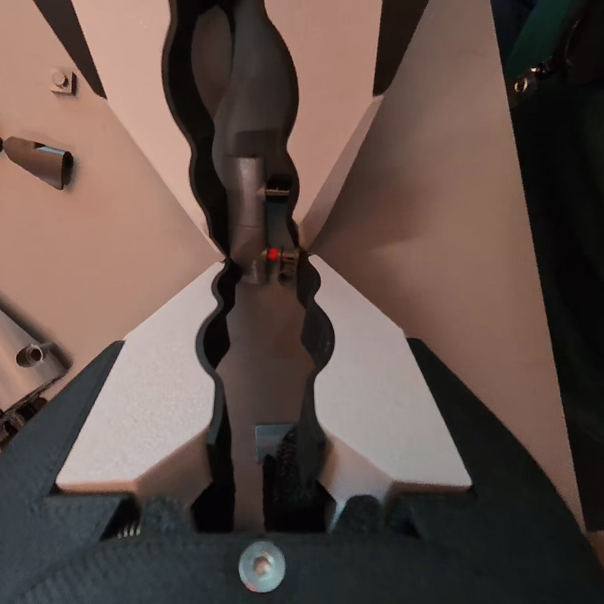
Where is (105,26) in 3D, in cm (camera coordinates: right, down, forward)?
(-4.7, -6.5, 8.5)

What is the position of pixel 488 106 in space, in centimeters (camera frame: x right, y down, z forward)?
(7.1, -7.7, 15.8)

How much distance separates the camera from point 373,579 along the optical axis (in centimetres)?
4.9

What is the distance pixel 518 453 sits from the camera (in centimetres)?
7.1

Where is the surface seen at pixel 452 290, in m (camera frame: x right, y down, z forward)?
(0.061, -0.005, 0.166)

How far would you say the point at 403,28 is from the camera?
0.081 metres

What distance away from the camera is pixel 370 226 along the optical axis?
0.158m

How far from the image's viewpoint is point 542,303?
6.74 inches

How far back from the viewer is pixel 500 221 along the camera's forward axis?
16.5 centimetres

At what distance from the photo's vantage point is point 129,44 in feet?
0.287

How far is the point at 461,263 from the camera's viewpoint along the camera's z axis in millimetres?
165

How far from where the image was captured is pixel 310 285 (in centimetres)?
12.1
